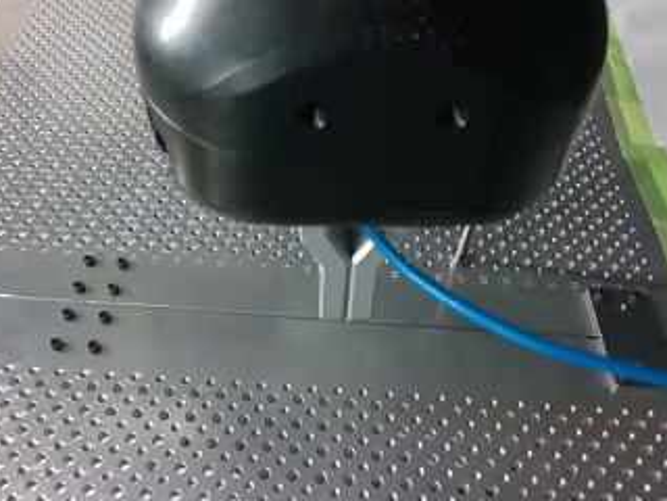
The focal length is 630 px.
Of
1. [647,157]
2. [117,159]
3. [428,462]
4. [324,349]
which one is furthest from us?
[647,157]

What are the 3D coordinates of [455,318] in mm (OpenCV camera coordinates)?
(104, 58, 547)

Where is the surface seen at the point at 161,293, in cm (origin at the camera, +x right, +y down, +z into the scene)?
(-15.0, 3.7, 54.5)

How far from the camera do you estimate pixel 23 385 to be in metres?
0.477

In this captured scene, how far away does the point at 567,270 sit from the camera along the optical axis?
59.3 centimetres

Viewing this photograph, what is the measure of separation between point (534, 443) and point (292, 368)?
0.622ft

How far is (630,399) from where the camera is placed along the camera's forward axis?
0.505 meters

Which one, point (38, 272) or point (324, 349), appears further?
point (38, 272)

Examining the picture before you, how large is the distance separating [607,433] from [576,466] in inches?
1.62

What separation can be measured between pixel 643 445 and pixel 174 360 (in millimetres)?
361

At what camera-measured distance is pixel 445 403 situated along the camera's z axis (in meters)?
0.491

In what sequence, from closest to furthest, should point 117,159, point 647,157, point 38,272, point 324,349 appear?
point 324,349 < point 38,272 < point 117,159 < point 647,157

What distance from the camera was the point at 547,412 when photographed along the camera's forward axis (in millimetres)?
493

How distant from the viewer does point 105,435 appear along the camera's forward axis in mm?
457

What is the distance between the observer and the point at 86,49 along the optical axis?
2.625ft

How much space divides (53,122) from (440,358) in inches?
19.47

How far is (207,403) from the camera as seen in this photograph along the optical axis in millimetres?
479

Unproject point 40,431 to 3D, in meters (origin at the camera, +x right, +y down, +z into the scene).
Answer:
(-0.215, 0.132, 0.452)

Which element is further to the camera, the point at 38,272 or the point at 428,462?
the point at 38,272

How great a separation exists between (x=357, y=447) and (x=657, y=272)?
1.096 feet

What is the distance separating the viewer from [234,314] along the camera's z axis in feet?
1.758

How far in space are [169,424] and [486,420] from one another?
9.39 inches

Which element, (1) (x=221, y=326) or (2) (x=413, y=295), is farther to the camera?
(2) (x=413, y=295)
